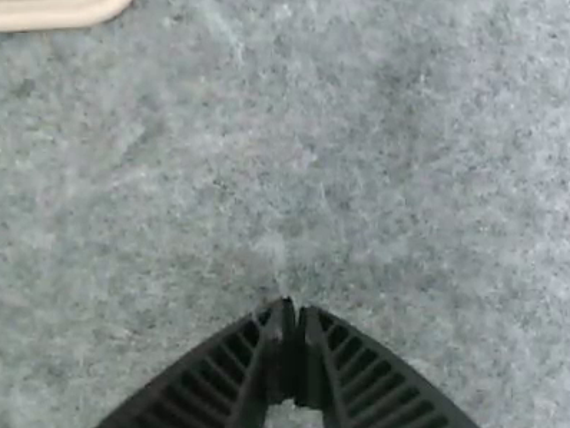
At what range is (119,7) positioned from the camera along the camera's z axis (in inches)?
6.07

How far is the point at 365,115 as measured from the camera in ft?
0.524

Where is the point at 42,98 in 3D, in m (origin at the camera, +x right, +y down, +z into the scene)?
(-0.054, -0.026, 0.150)

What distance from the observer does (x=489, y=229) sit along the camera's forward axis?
0.158m

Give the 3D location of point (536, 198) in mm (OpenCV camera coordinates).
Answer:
(64, -4, 161)

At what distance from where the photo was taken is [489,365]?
151mm

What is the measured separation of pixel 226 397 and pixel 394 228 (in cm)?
6.7

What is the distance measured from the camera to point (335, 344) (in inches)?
4.76

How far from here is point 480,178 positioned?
16.0cm

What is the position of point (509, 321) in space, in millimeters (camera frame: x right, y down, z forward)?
(54, 26, 154)

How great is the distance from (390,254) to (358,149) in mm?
27

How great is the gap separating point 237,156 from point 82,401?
0.204 feet

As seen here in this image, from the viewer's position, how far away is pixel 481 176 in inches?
6.32

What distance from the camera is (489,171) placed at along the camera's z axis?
16.1cm

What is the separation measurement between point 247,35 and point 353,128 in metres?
0.035

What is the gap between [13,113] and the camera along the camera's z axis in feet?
0.486

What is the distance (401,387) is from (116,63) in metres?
0.099

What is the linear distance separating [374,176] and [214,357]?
65mm
